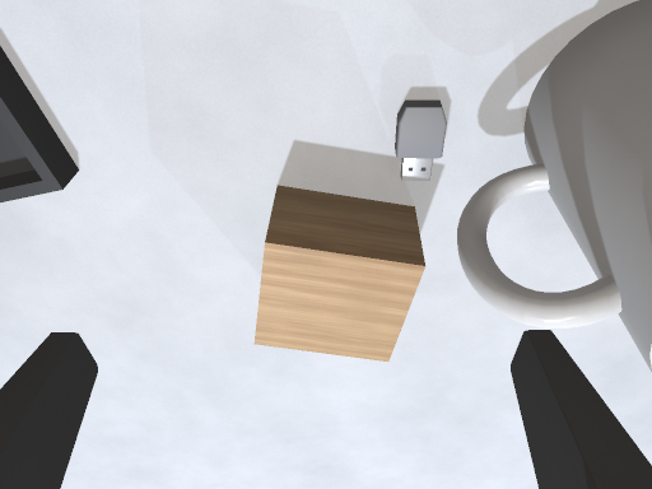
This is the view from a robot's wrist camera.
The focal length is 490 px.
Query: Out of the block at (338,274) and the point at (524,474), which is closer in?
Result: The block at (338,274), I think.
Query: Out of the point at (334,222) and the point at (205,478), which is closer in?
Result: The point at (334,222), I think.
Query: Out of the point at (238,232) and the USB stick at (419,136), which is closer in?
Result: The USB stick at (419,136), I think.
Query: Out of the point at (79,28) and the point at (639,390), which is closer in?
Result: The point at (79,28), I think.
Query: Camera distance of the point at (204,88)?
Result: Around 0.19 m.
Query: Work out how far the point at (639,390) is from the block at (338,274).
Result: Approximately 0.23 m.
